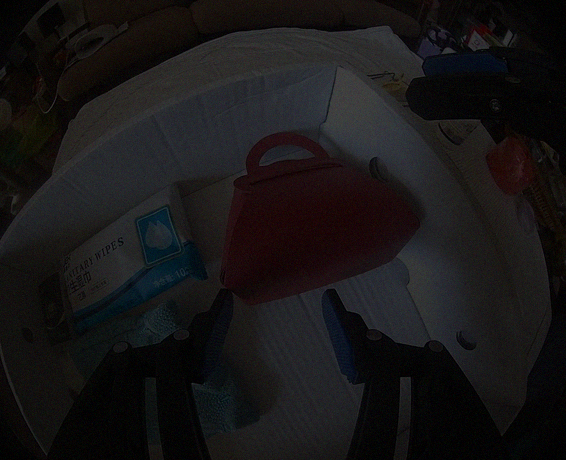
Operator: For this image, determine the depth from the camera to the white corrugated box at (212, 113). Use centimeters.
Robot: 12.6 centimetres
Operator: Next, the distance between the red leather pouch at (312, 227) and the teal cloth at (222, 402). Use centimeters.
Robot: 14.4 centimetres
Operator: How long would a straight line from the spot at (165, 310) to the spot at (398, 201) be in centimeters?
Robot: 16.3 centimetres
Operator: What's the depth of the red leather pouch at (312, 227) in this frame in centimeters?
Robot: 11.1 centimetres
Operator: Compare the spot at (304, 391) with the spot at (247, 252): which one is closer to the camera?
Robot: The spot at (247, 252)
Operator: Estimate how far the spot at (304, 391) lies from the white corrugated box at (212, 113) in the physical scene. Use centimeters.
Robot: 21.9 centimetres
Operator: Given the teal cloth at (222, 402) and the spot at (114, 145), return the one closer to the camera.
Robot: The spot at (114, 145)
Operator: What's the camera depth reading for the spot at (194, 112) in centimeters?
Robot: 11.7 centimetres
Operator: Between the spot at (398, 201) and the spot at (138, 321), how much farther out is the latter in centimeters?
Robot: 2.3 centimetres
